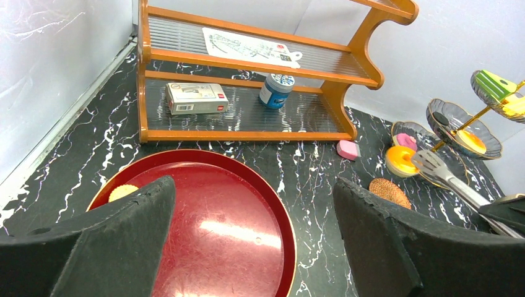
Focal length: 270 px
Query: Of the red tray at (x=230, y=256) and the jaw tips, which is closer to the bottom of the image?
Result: The red tray at (x=230, y=256) is nearer the bottom of the image than the jaw tips.
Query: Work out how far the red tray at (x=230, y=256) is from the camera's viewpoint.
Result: 395mm or so.
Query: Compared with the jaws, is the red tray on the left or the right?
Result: Left, judging by the image.
